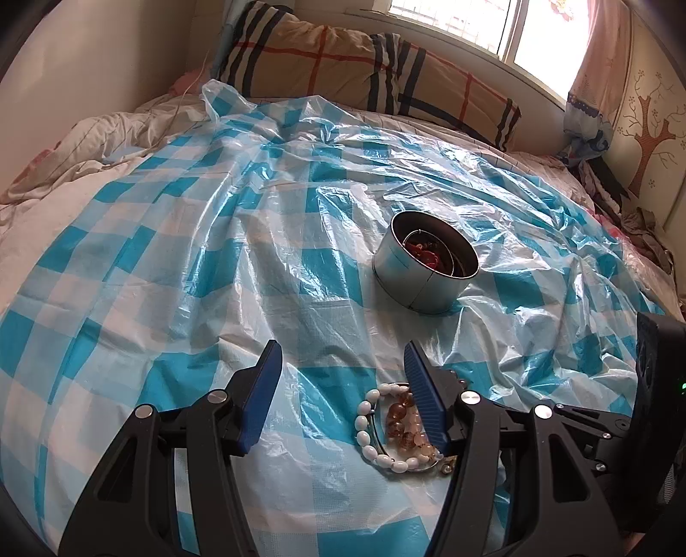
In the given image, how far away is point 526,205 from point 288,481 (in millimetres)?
675

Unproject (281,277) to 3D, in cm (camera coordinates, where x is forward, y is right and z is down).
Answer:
(21.0, -4.8, -0.2)

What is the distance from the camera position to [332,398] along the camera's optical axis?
15.9cm

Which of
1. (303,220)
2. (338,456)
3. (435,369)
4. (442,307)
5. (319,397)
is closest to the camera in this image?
(435,369)

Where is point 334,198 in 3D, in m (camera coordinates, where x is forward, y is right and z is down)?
(0.312, -0.007, -0.098)

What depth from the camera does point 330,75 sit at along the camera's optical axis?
0.674m

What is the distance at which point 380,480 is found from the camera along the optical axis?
0.113 m

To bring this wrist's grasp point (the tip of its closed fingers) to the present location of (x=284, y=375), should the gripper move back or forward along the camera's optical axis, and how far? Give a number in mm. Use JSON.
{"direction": "forward", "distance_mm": 30}

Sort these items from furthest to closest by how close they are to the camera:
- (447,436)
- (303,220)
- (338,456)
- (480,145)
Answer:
(480,145) → (303,220) → (338,456) → (447,436)

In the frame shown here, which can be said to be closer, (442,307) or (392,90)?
(442,307)

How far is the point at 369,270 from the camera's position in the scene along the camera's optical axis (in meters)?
0.255

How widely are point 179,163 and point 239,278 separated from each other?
10.82 inches

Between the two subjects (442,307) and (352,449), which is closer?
(352,449)

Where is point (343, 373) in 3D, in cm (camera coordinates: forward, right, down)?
(17.0, 0.2, 6.3)

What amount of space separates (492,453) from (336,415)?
0.383 ft

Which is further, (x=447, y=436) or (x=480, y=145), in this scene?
(x=480, y=145)

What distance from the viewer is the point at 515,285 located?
0.261 m

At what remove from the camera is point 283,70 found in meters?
0.642

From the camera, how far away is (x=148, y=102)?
0.554 metres

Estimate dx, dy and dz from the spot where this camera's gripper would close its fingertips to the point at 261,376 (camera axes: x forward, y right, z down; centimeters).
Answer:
(-3.9, -3.0, 0.2)

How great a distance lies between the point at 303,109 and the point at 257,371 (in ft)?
2.143

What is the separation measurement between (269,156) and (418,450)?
46.6 centimetres

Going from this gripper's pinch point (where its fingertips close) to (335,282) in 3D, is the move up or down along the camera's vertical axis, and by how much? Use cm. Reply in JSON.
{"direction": "up", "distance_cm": 3.2}

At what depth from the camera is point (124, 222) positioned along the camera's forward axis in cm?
19.8

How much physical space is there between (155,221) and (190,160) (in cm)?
18.1

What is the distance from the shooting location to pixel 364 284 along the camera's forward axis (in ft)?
0.780

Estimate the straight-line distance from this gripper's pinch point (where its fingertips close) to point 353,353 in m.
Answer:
0.053
